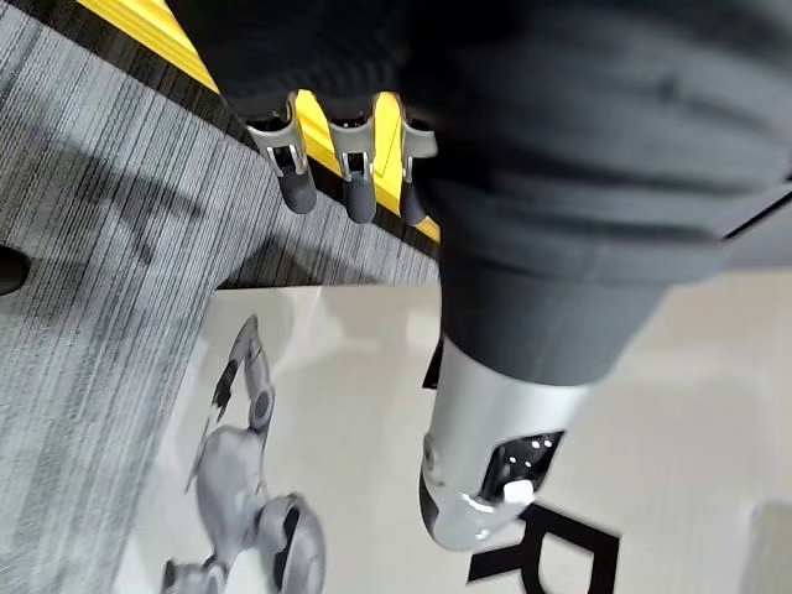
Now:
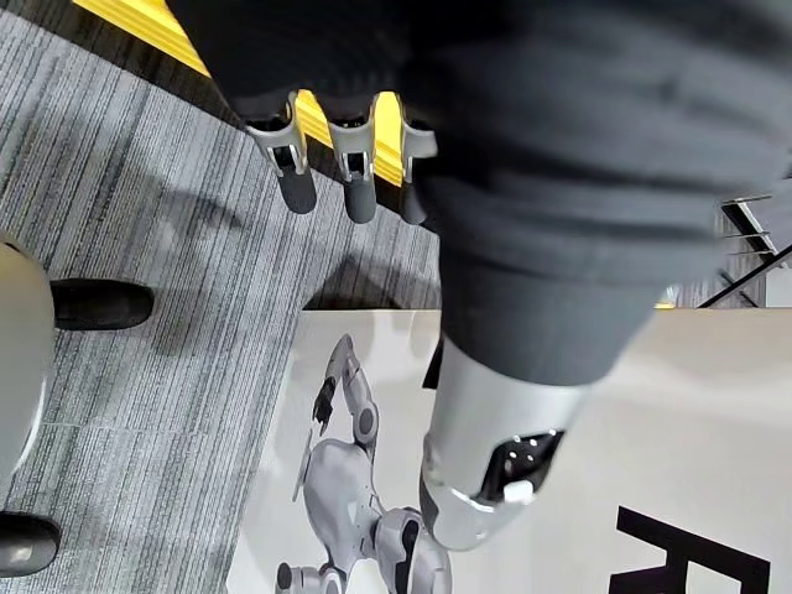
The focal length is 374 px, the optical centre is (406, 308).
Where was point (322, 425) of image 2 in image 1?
[220, 410]
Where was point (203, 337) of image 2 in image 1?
[91, 313]
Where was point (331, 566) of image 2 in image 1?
[214, 560]
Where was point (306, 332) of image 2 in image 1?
[215, 313]
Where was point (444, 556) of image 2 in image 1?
[321, 542]
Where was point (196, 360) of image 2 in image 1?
[80, 339]
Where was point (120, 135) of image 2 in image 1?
[1, 79]
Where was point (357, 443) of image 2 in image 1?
[251, 428]
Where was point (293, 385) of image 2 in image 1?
[199, 370]
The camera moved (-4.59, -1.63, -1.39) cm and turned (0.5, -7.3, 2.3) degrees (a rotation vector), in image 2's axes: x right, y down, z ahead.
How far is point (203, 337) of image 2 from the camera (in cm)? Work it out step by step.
Match in image 1: (91, 313)
Lens distortion: small
Corrected for the turn = (91, 313) rotated by (-0.5, 7.3, -2.3) degrees = (165, 326)
Shift in x = 165 - 203 = -38 px
Pixels from centre = 165 - 406 = -241 px
Depth = (focal length · move right - pixels from centre · move ahead) / shift = (374 · (-4.59) - (-241) · (-1.39)) / (-38) = (-1716.66 - 334.99) / (-38) = -2051.65 / (-38) = 54.0 cm
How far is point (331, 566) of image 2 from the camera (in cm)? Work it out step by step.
Match in image 1: (214, 560)
Lens distortion: small
Corrected for the turn = (214, 560) rotated by (-0.5, 7.3, -2.3) degrees = (279, 558)
Shift in x = 279 - 331 = -52 px
Pixels from centre = 279 - 406 = -127 px
Depth = (focal length · move right - pixels from centre · move ahead) / shift = (374 · (-4.59) - (-127) · (-1.39)) / (-52) = (-1716.66 - 176.53) / (-52) = -1893.19 / (-52) = 36.4 cm
